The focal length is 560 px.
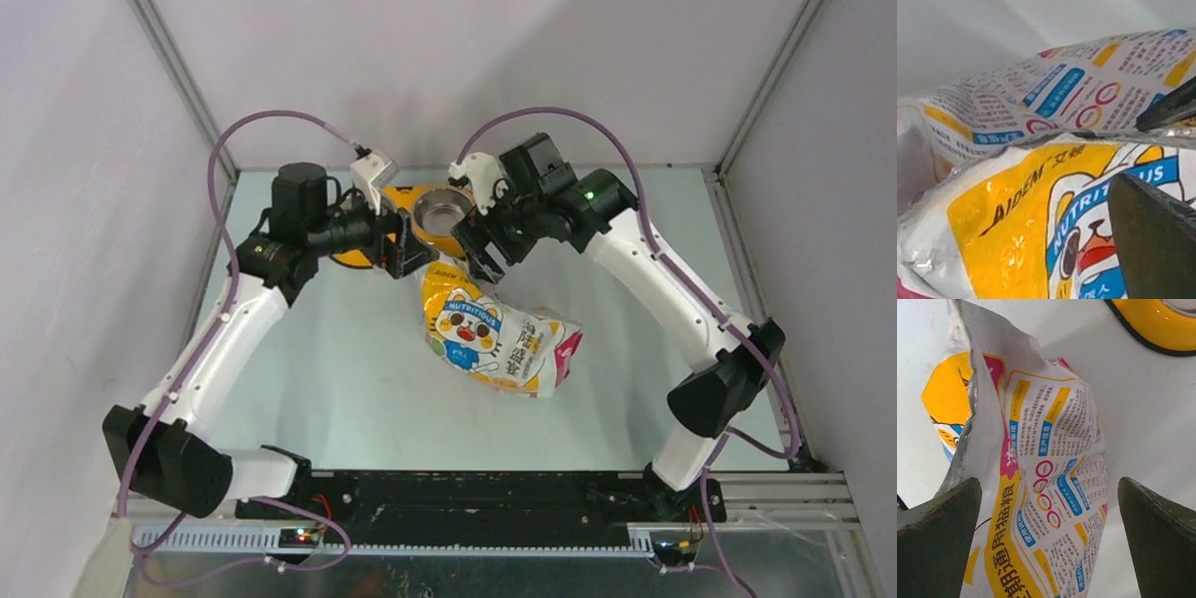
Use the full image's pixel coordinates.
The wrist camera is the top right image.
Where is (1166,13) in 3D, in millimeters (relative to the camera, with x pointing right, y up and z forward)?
(120, 140, 588)

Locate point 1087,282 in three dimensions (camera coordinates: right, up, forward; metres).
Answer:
(0.021, -0.074, 0.323)

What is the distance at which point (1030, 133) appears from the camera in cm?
31.1

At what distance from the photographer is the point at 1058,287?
27.1cm

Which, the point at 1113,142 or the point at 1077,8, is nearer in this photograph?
the point at 1113,142

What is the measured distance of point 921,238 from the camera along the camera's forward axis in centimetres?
19.5

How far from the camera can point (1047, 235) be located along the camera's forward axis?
0.804 feet

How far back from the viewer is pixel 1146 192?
0.427 ft

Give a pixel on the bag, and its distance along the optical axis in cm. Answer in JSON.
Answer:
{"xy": [1048, 233], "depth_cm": 24.5}

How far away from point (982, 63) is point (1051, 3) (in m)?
0.101

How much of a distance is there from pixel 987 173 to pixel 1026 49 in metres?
0.330

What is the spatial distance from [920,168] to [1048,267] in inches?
2.91

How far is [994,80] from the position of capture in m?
0.394

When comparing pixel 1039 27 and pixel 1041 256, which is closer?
pixel 1041 256

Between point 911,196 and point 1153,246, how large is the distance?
0.121 meters

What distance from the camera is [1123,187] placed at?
0.466ft

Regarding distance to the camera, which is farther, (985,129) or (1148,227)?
(985,129)

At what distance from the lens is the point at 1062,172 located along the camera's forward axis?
0.240 meters
